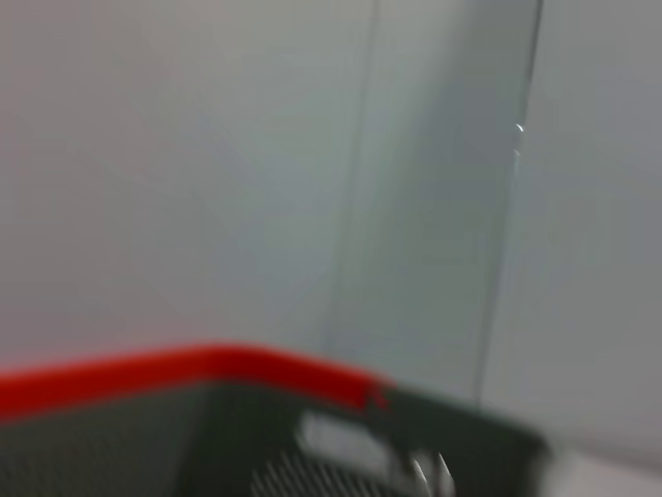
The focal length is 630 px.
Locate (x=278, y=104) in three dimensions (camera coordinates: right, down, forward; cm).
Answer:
(-3.5, -11.5, 48.6)

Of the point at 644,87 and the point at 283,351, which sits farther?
the point at 644,87

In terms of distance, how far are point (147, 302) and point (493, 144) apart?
1.946 ft

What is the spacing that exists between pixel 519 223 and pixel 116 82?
2.166ft

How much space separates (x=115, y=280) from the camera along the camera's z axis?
390mm

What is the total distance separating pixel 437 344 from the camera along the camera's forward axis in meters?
0.80

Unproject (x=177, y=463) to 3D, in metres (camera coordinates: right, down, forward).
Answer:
(-0.100, 0.143, 0.430)

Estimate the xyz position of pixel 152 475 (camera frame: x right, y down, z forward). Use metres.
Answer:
(-0.112, 0.146, 0.416)

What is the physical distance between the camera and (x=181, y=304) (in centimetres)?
43.8

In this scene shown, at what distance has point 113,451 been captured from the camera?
389 mm

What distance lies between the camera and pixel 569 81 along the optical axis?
0.85 metres

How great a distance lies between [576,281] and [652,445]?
0.23 metres

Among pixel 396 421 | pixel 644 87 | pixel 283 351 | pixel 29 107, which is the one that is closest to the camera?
pixel 29 107

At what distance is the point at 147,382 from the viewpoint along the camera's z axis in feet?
1.32

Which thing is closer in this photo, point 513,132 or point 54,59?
point 54,59

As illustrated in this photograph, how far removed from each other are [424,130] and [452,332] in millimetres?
288

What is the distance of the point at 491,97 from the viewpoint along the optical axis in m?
0.83

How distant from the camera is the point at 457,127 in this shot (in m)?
0.76

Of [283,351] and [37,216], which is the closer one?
[37,216]

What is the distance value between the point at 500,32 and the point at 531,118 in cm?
13.1

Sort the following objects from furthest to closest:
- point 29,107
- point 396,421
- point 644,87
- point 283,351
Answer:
point 644,87, point 283,351, point 396,421, point 29,107

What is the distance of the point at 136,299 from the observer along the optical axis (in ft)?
1.33

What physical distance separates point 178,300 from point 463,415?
20.3 cm
